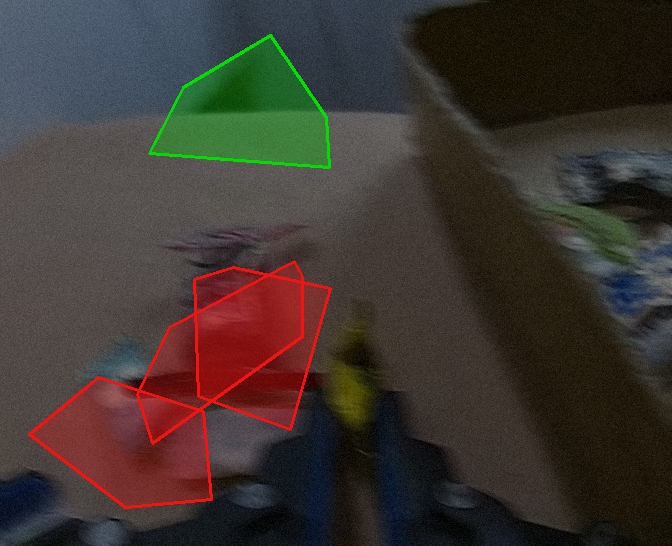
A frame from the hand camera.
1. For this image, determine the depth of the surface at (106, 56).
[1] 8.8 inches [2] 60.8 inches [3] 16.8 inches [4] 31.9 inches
[3] 16.8 inches
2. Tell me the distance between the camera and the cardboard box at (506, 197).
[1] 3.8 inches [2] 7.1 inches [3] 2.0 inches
[1] 3.8 inches
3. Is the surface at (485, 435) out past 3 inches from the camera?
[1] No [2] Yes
[2] Yes
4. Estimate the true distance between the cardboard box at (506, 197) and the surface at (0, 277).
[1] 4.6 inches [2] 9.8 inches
[2] 9.8 inches
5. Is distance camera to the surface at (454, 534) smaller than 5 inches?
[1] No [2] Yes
[2] Yes
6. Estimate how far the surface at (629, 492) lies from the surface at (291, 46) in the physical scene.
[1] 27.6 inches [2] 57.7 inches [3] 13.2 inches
[1] 27.6 inches
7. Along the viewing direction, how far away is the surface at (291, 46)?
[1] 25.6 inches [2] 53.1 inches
[1] 25.6 inches
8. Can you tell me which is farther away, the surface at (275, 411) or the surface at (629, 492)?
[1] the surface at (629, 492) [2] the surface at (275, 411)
[2] the surface at (275, 411)
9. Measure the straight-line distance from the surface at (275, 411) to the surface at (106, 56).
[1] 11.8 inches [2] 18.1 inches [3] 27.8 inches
[2] 18.1 inches
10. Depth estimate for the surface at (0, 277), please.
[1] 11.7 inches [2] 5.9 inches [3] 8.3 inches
[3] 8.3 inches
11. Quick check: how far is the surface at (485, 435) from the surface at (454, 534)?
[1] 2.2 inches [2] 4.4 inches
[1] 2.2 inches
